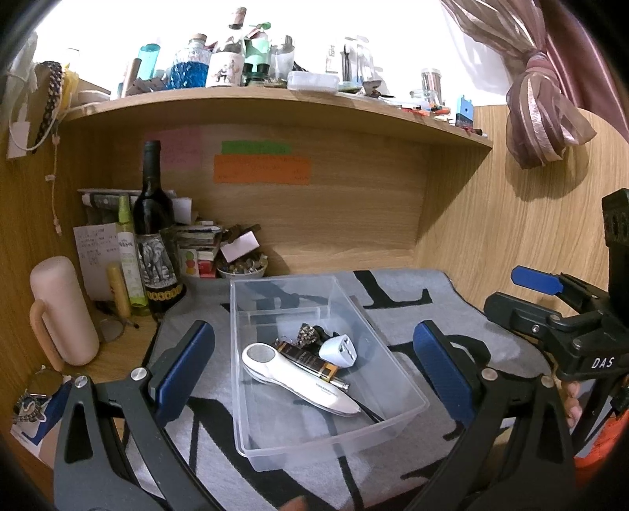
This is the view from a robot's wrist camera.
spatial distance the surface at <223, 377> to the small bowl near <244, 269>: 227 mm
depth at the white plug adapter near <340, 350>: 282 mm
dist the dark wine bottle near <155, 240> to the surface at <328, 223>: 383 mm
